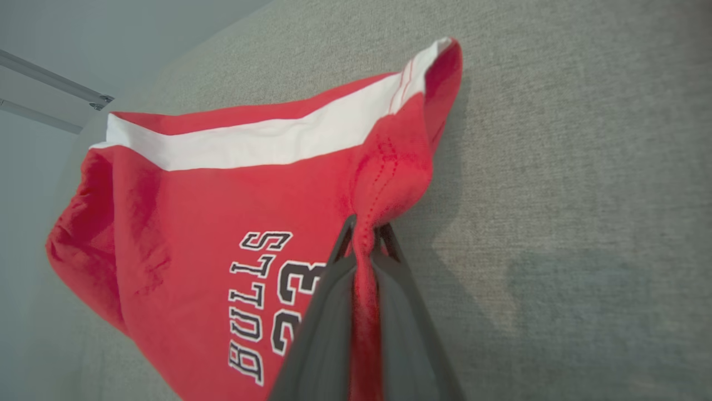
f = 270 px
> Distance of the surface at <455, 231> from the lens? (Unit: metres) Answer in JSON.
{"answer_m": 0.121}
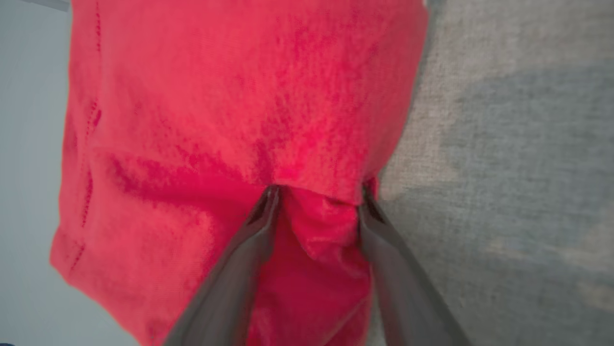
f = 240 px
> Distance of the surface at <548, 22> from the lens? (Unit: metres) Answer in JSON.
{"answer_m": 0.063}
